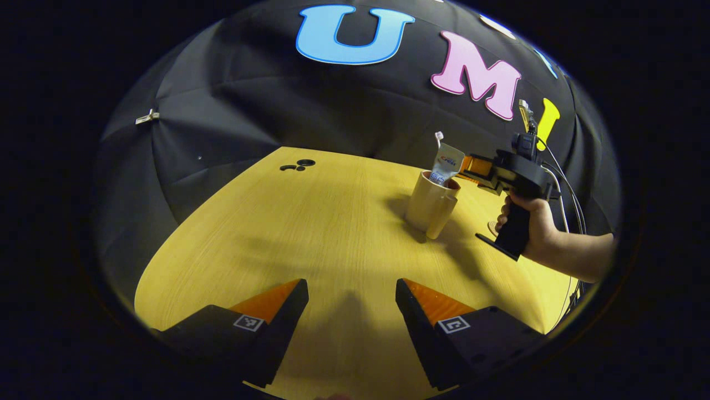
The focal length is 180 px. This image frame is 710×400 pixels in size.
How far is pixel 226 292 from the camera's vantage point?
14.1cm

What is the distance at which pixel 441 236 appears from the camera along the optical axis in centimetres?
30.1

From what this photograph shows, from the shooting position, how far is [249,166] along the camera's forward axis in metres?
0.540

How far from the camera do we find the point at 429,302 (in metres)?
0.098

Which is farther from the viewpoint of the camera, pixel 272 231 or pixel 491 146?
pixel 491 146

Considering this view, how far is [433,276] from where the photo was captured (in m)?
0.218

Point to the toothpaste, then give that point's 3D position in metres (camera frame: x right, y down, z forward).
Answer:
(445, 164), at (0.147, -0.073, 0.254)

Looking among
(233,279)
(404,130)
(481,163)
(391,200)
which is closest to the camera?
(233,279)

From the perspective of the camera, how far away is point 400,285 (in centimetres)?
13.3

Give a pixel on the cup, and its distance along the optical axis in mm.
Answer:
(430, 206), 281 mm

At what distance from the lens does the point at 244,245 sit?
20.9 cm

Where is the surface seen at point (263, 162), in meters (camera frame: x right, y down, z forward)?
(-0.260, -0.135, 0.445)

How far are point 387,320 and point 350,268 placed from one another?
0.090m

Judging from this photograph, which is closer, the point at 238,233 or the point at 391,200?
the point at 238,233

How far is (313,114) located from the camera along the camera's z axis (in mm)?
469

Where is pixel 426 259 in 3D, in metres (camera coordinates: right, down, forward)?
(0.111, 0.097, 0.247)

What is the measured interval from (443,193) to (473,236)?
0.157 metres

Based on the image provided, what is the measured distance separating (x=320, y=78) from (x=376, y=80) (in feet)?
0.507
